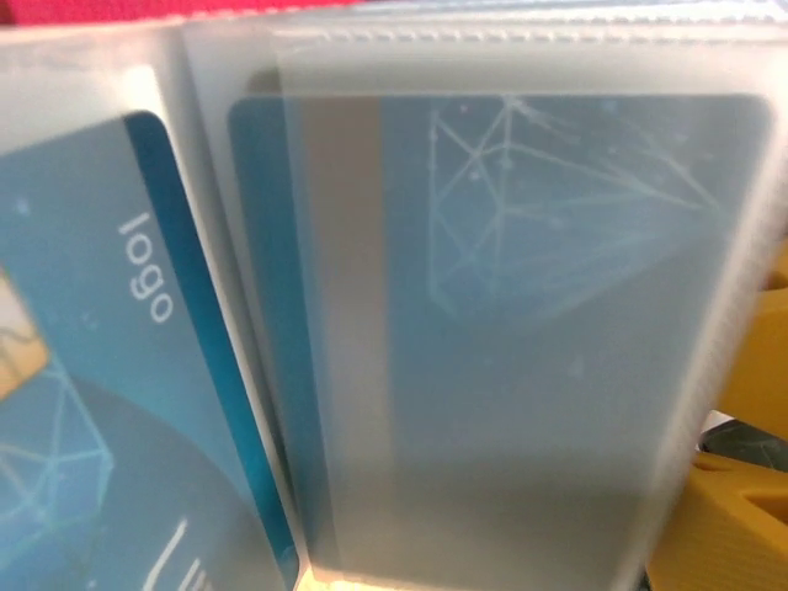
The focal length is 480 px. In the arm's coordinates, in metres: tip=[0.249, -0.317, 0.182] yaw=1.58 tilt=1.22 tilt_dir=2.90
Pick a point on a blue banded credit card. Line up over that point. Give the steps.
Blue banded credit card: at (554, 308)
Spot straight below the gripper: (393, 467)
Error right in the image ≈ -0.011 m (measured in the arm's xy plane; from this camera angle, the point appears right of the landing spot)
Error up in the image ≈ 0.003 m
Image right, in the arm's axes = (cos(yaw), sin(yaw)) = (cos(1.58), sin(1.58)) = (-0.009, 1.000)
Image up, in the arm's axes = (-sin(yaw), cos(yaw)) = (-1.000, -0.009)
Move = error right * image right + error up * image up = -0.011 * (-0.009, 1.000) + 0.003 * (-1.000, -0.009) = (-0.003, -0.011) m
New position = tip + move = (0.249, -0.317) + (-0.003, -0.011) = (0.246, -0.328) m
Length of the move = sqrt((-0.003)^2 + (-0.011)^2) = 0.011 m
Already lined up (within 0.02 m)? 0.011 < 0.02, so yes
